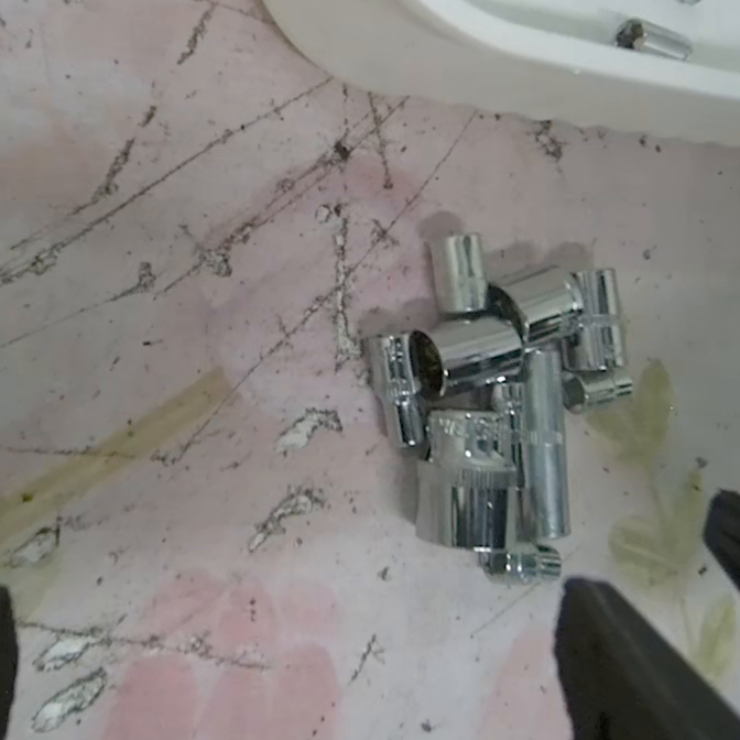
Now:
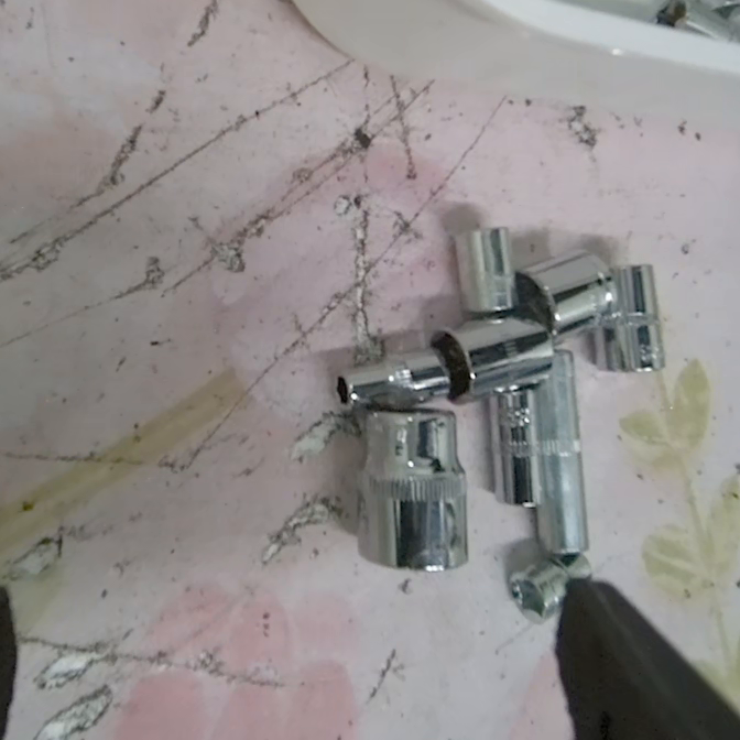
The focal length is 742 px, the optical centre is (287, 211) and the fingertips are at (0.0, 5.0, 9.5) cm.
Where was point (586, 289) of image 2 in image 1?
[553, 291]
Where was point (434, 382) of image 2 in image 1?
[411, 380]
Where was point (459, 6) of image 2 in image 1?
[427, 27]
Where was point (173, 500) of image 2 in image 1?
[164, 492]
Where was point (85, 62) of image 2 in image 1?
[81, 79]
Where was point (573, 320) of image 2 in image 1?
[541, 322]
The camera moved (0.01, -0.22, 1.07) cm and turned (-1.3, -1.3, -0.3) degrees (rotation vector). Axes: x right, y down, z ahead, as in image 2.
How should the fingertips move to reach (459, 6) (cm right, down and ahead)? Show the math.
In image 1: (427, 27)
Lens distortion: small, but non-square pixels can throw off triangulation
Depth ≈ 12.6 cm
Right of the camera ≈ 2.9 cm
Down from the camera ≈ -3.3 cm
From the fingertips = (right, down, depth) - fingertips = (2.9, -3.3, 12.6) - (0.0, 5.0, 9.5) = (2.9, -8.3, 3.1) cm
Between the fingers? no
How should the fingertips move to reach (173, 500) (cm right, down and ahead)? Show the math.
In image 1: (164, 492)
Lens distortion: small
Without the rotation = (164, 492) rotated by (1.3, 1.3, 0.3) degrees = (181, 471)
Parallax in y = 471 - 500 = -29 px
Pixels from centre = 471 - 211 = 260 px
Depth = (focal length · move down - pixels from centre · move ahead) / parallax = (742 · (-0.22) - 260 · 1.07) / (-29) = (-163.24 - 278.2) / (-29) = -441.44 / (-29) = 15.2 cm
Right of the camera ≈ -2.3 cm
Down from the camera ≈ 5.6 cm
From the fingertips = (right, down, depth) - fingertips = (-2.3, 5.6, 15.2) - (0.0, 5.0, 9.5) = (-2.3, 0.6, 5.7) cm
Between the fingers? no
